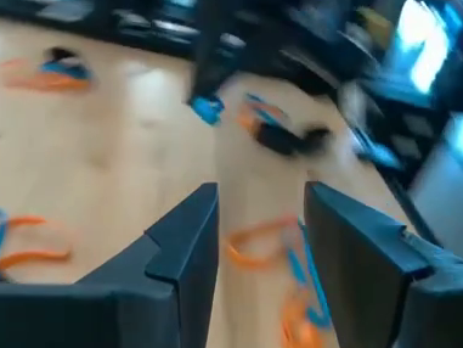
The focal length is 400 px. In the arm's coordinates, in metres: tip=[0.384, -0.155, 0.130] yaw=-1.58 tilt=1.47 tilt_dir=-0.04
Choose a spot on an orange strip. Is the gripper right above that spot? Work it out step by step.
Orange strip: at (48, 254)
Going straight down, the gripper lands: below the picture
Offset right in the picture ≈ -0.084 m
Offset up in the picture ≈ 0.095 m
Picture right, in the arm's axes = (cos(yaw), sin(yaw)) = (cos(-1.58), sin(-1.58)) = (-0.009, -1.000)
Picture up, in the arm's axes = (-sin(yaw), cos(yaw)) = (1.000, -0.009)
Move = offset right × picture right + offset up × picture up = -0.084 × (-0.009, -1.000) + 0.095 × (1.000, -0.009) = (0.096, 0.083) m
Target = tip + move = (0.384, -0.155) + (0.096, 0.083) = (0.480, -0.072) m
Length of the move = √(0.096² + 0.083²) = 0.127 m
Lined up (within 0.02 m)? 0.127 ≥ 0.02, so no
